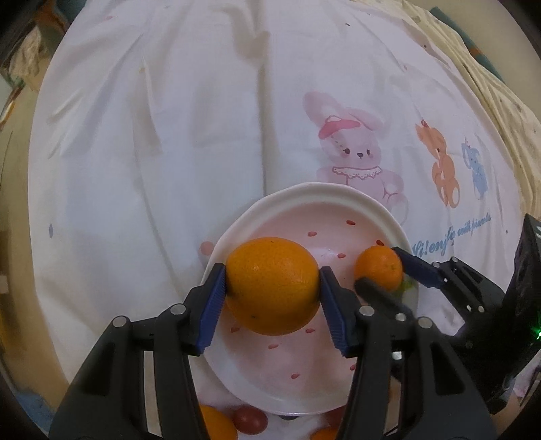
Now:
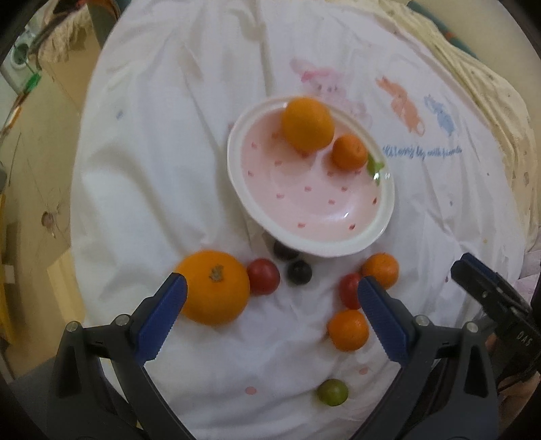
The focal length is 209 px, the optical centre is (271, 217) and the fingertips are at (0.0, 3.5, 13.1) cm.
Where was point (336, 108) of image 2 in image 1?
[363, 196]
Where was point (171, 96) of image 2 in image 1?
[113, 184]
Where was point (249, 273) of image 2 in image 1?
[234, 419]
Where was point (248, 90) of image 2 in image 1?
[235, 163]
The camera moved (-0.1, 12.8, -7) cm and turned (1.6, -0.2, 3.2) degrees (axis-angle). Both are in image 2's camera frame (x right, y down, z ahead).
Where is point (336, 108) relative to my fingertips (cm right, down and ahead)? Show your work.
In image 1: (363, 196)
Lens distortion: too large to triangulate
Depth by eye ≈ 24.2 cm
Right of the camera ≈ 8.6 cm
Down from the camera ≈ -14.6 cm
Offset = (right, down, depth) - fingertips = (8.6, -14.6, 24.2) - (0.0, 3.5, 13.1) = (8.6, -18.1, 11.1) cm
Would the fingertips close on that exact spot? no
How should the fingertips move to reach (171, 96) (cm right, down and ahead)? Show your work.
In image 1: (113, 184)
Lens distortion: too large to triangulate
Depth by eye ≈ 19.6 cm
Right of the camera ≈ -11.9 cm
Down from the camera ≈ -14.3 cm
Offset = (right, down, depth) - fingertips = (-11.9, -14.3, 19.6) - (0.0, 3.5, 13.1) = (-11.9, -17.8, 6.5) cm
Would the fingertips close on that exact spot? no
